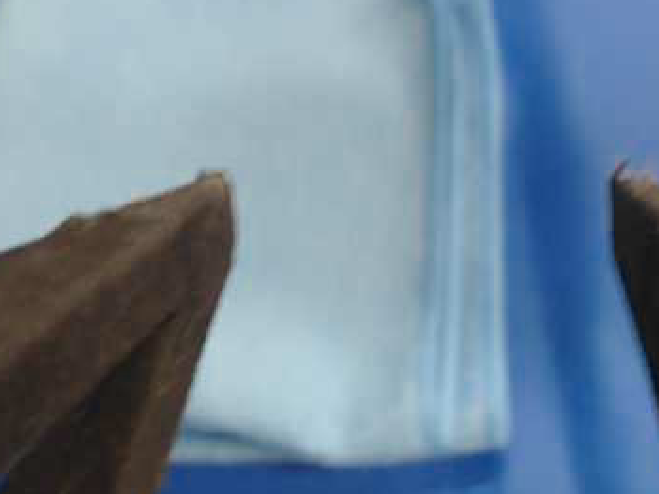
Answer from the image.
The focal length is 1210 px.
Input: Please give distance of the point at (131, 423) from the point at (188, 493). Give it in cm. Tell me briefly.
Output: 18.1 cm
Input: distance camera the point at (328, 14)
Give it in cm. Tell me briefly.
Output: It's roughly 36.4 cm from the lens.
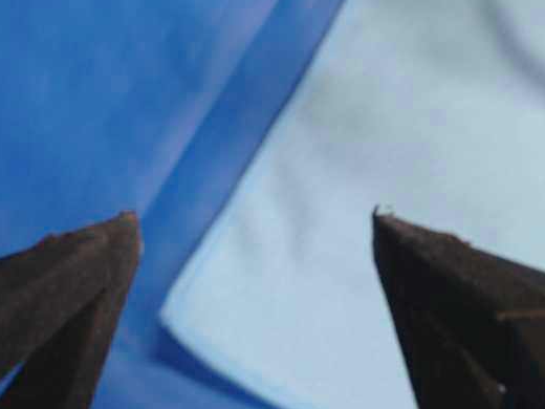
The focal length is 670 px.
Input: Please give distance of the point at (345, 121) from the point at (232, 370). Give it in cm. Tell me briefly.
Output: 12.4 cm
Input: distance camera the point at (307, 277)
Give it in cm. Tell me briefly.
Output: It's roughly 26.6 cm from the lens.
